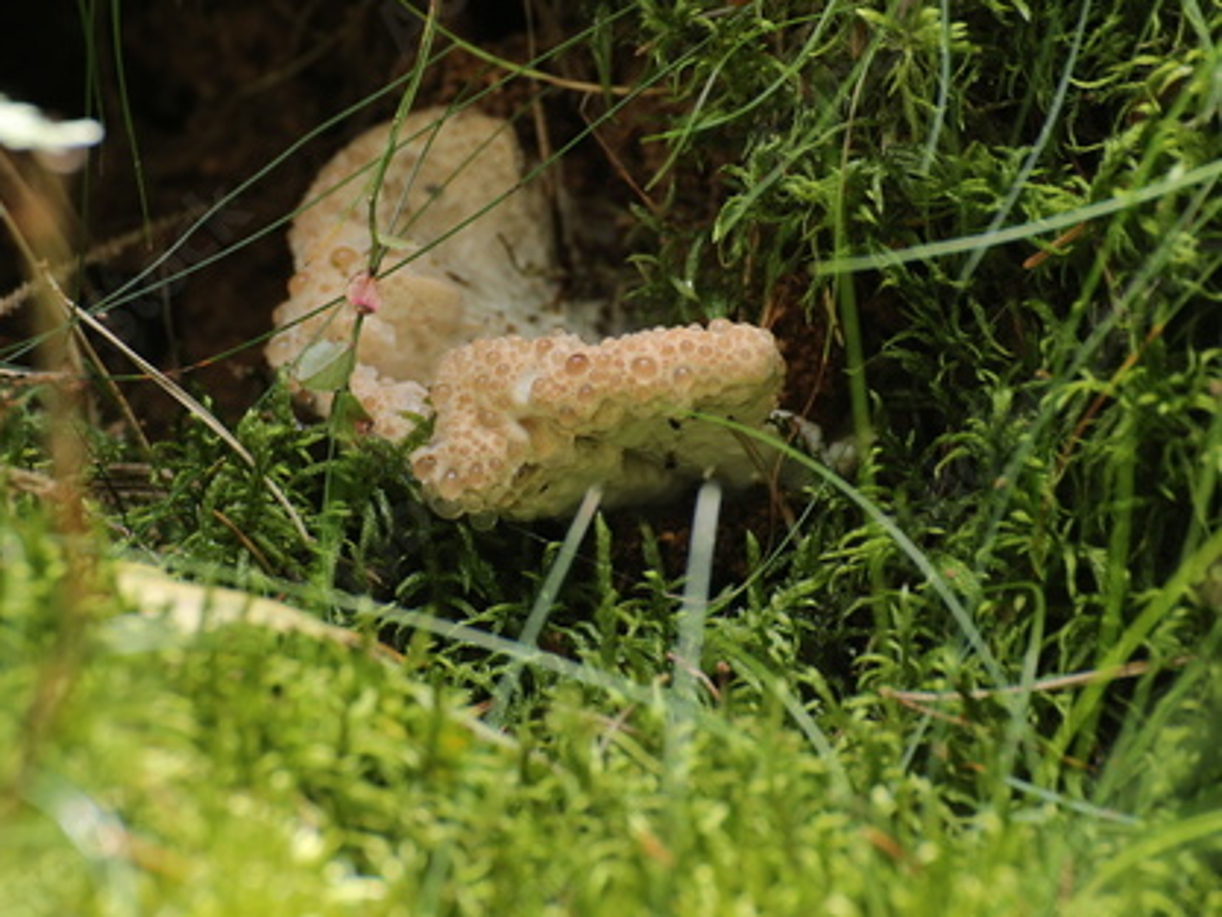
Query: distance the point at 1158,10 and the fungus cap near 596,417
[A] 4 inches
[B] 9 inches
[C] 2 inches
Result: [A] 4 inches
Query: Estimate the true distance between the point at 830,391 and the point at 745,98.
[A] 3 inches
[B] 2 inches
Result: [B] 2 inches
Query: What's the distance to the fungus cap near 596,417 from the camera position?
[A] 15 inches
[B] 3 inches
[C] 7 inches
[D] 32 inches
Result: [A] 15 inches
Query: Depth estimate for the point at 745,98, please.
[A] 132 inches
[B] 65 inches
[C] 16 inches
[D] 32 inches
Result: [C] 16 inches
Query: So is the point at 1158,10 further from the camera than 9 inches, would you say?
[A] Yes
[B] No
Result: [A] Yes
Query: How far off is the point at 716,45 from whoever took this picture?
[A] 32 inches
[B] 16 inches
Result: [B] 16 inches
